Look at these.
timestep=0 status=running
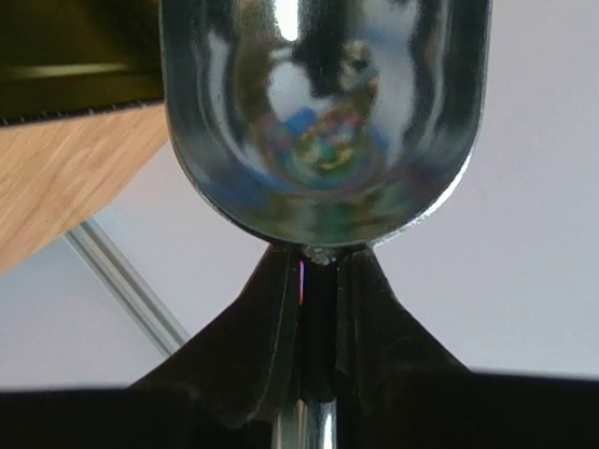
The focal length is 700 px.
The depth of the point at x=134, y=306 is 88.9 cm.
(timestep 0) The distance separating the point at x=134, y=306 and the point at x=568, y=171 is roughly 56.7 cm.
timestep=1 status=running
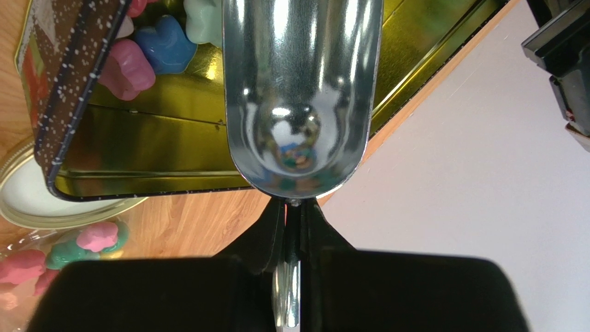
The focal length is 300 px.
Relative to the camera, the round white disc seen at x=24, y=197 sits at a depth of 14.8 cm.
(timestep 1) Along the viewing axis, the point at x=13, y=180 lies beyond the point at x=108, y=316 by 10.7 cm.
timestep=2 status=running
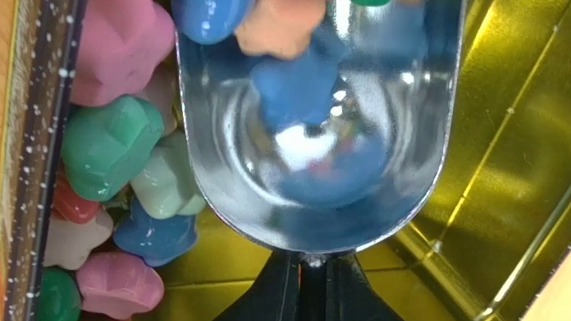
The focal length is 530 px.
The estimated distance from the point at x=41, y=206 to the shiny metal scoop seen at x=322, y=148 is 5.9 cm.
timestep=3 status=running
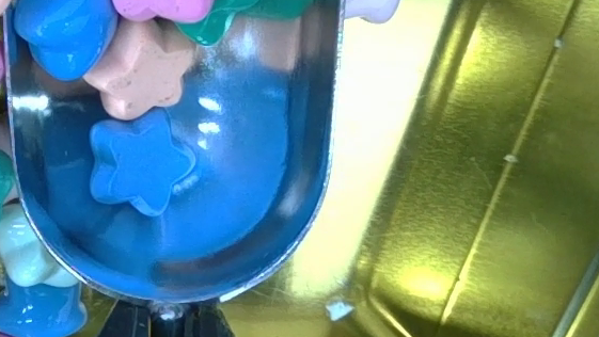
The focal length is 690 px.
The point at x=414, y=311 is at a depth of 21.3 cm.
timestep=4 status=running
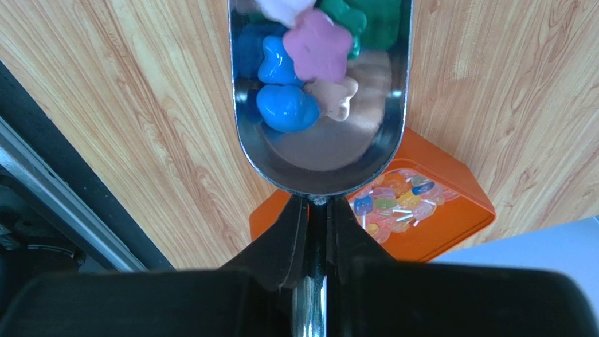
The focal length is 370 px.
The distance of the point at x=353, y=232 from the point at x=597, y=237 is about 72.6 cm.
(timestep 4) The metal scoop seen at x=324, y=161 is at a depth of 11.9 cm.
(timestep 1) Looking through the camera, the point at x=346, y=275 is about 3.2 cm away.
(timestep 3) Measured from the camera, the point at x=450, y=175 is 20.5 cm away.
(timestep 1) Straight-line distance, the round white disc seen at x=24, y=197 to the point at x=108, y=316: 16.5 cm.
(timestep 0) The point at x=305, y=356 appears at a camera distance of 10.6 cm.
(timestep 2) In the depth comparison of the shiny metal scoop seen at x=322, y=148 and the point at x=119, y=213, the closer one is the shiny metal scoop seen at x=322, y=148.
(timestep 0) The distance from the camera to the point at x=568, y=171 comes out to 52.4 cm.
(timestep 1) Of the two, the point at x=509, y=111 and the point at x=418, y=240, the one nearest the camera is the point at x=509, y=111.
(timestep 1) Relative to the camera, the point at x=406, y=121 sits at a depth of 54.8 cm.
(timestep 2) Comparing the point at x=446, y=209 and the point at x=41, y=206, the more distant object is the point at x=446, y=209.
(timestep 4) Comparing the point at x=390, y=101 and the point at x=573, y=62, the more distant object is the point at x=573, y=62.
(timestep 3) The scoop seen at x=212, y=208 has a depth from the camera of 11.9 cm.
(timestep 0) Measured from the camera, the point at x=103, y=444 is 3.3 cm away.
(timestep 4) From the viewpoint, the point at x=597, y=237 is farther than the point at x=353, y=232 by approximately 51.7 cm.
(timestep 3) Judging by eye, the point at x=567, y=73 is 18.7 cm from the camera.
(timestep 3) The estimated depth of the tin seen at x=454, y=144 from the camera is 20.3 cm.
